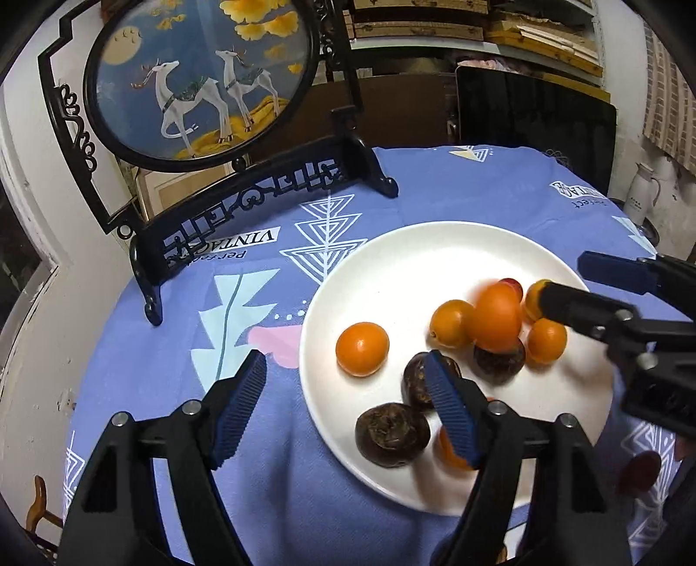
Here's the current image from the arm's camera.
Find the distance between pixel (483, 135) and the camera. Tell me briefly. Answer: 835 mm or so.
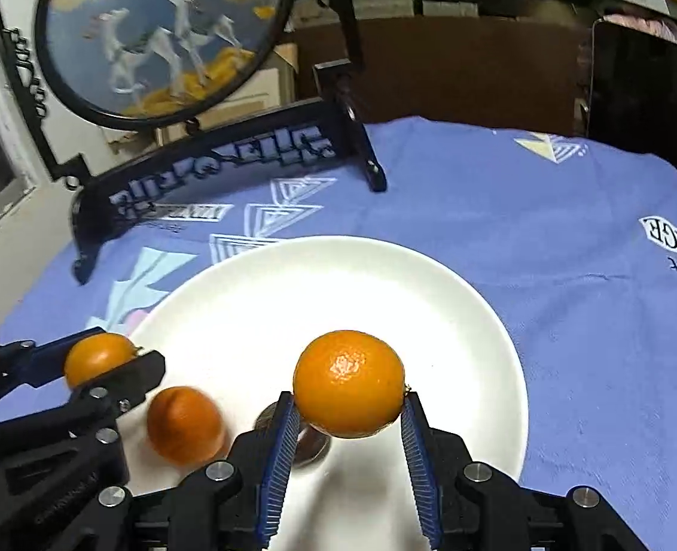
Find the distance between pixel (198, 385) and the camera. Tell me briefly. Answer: 227 mm or so.
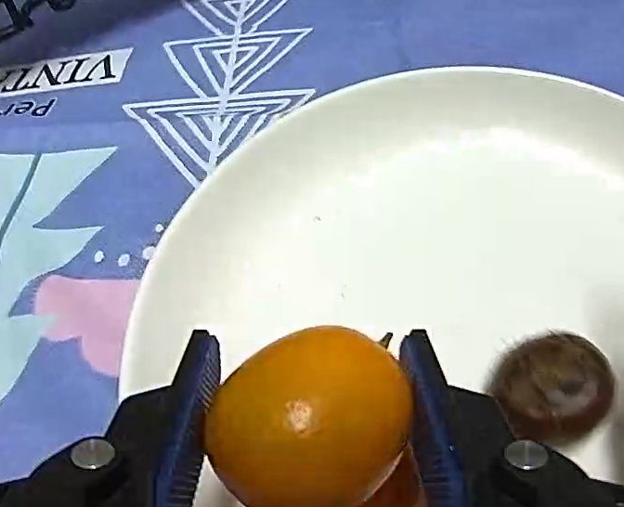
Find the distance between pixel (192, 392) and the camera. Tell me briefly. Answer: 98 mm or so.
